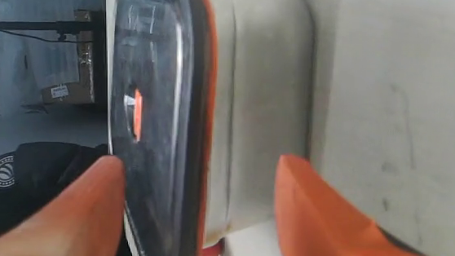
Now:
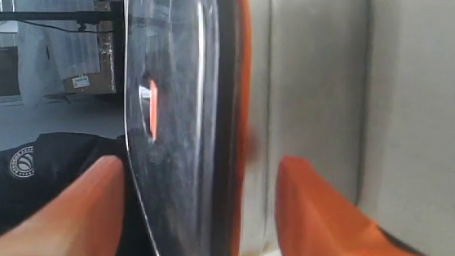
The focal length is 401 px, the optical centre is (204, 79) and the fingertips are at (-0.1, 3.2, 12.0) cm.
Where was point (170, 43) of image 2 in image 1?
[154, 59]
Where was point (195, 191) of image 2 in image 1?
[171, 179]
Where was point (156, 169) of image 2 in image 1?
[138, 165]
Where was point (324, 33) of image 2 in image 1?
[278, 52]
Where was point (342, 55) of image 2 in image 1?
[292, 70]
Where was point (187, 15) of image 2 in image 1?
[169, 37]
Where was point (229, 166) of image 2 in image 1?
[198, 158]
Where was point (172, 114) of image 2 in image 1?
[154, 117]
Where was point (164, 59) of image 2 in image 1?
[148, 72]
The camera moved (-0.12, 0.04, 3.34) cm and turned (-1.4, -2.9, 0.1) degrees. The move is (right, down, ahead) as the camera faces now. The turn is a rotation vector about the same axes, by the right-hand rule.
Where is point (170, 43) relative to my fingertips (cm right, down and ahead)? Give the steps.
In image 1: (154, 59)
Lens distortion: small
Corrected for the turn = (154, 59) rotated by (1.4, 2.9, -0.1) degrees = (174, 49)
Disparity in y = 49 - 43 = 6 px, too small to triangulate
Depth by eye ≈ 16.0 cm
Right of the camera = (x - centre x) · depth / focal length = (170 - 204) · 16.0 / 401 = -1.4 cm
Down from the camera = (y - centre y) · depth / focal length = (43 - 79) · 16.0 / 401 = -1.4 cm
Offset = (right, down, depth) - fingertips = (-1.4, -1.4, 16.0) - (-0.1, 3.2, 12.0) = (-1.3, -4.6, 4.0) cm
Between the fingers? no
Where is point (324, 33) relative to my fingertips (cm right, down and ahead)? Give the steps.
In image 1: (278, 52)
Lens distortion: small
Corrected for the turn = (278, 52) rotated by (1.4, 2.9, -0.1) degrees = (299, 42)
Disparity in x = 299 - 324 = -25 px
Pixels from centre = 299 - 204 = 95 px
Depth = (focal length · move right - pixels from centre · move ahead) / disparity = (401 · (-0.12) - 95 · 3.34) / (-25) = (-48.12 - 317.3) / (-25) = -365.42 / (-25) = 14.6 cm
Right of the camera = (x - centre x) · depth / focal length = (324 - 204) · 14.6 / 401 = 4.4 cm
Down from the camera = (y - centre y) · depth / focal length = (33 - 79) · 14.6 / 401 = -1.7 cm
Offset = (right, down, depth) - fingertips = (4.4, -1.7, 14.6) - (-0.1, 3.2, 12.0) = (4.5, -4.9, 2.6) cm
Between the fingers? no
